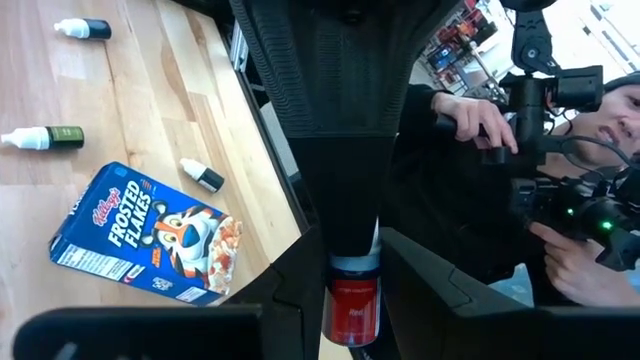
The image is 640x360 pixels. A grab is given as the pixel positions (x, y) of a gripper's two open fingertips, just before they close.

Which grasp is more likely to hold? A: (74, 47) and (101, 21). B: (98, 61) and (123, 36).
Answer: A

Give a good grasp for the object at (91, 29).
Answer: [[75, 11], [107, 57]]

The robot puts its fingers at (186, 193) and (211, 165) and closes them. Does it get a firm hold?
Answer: Yes

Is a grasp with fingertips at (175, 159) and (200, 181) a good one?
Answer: No

